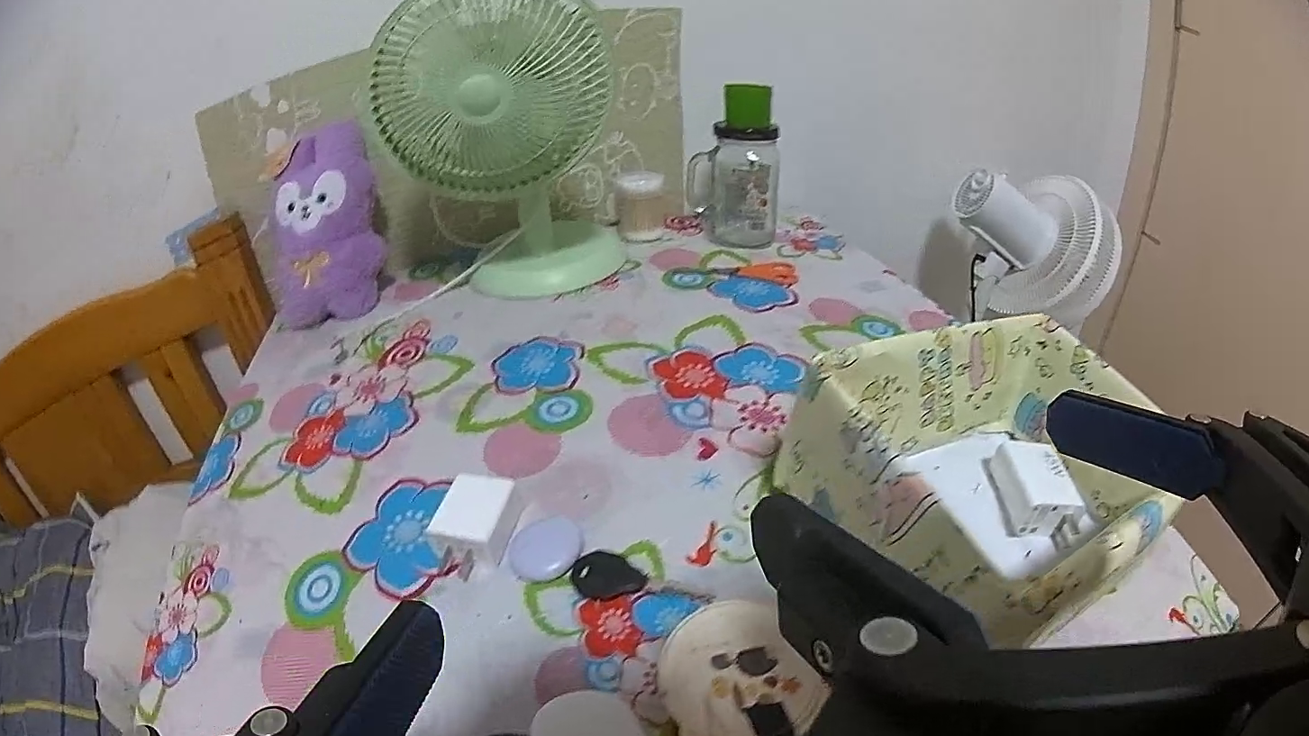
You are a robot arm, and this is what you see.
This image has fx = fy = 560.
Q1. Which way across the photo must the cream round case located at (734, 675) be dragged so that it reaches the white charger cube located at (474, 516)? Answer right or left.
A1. left

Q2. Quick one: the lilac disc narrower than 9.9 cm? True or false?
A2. true

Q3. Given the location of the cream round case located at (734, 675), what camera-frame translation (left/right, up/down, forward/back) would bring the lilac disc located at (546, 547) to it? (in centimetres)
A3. 9.5 cm to the right, 4.7 cm down, 5.9 cm back

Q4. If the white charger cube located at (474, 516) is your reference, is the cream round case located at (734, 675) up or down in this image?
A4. down

